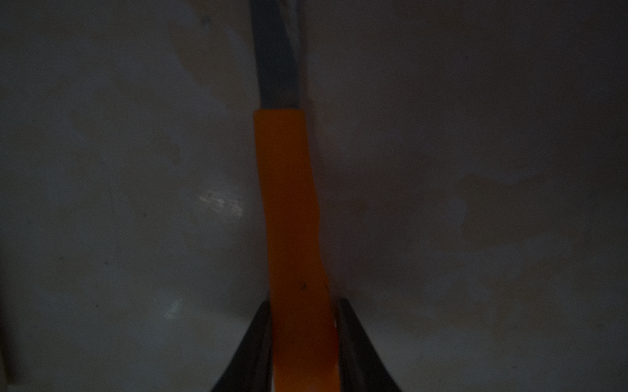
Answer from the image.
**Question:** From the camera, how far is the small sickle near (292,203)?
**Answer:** It's roughly 7.6 cm from the lens.

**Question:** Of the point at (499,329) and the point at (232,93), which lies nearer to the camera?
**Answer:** That's the point at (232,93).

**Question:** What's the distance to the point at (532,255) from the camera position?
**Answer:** The depth is 8.8 cm.

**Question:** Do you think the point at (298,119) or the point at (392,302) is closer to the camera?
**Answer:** That would be the point at (298,119).

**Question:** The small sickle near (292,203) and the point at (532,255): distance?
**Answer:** My estimate is 9.8 cm.

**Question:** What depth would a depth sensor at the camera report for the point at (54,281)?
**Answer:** I'd say 9.1 cm.

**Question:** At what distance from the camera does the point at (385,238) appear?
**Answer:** Maybe 8.6 cm.

